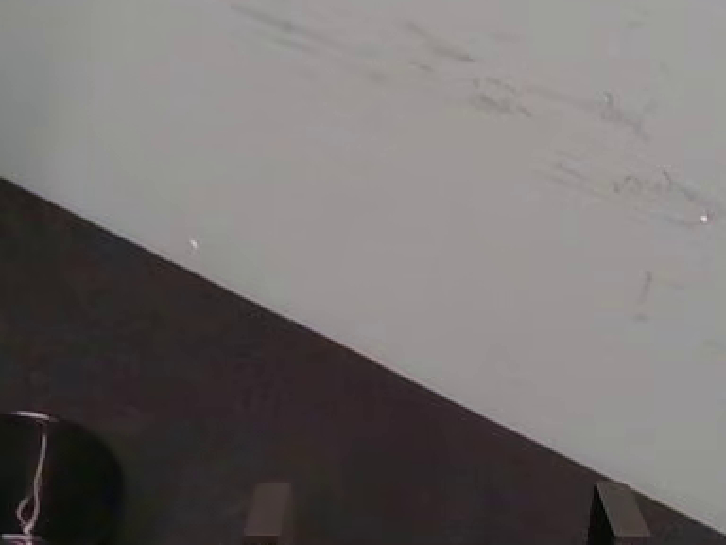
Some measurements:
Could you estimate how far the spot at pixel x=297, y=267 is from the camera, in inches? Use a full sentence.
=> The spot at pixel x=297, y=267 appears at a camera distance of 17.8 inches.
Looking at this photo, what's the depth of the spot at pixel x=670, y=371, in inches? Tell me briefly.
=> The spot at pixel x=670, y=371 sits 15.4 inches from the camera.
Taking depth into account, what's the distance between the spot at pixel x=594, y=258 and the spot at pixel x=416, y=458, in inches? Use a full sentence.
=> The estimated distance from the spot at pixel x=416, y=458 to the spot at pixel x=594, y=258 is 5.5 inches.
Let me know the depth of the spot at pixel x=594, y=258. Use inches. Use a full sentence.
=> The range from the camera to the spot at pixel x=594, y=258 is 15.2 inches.
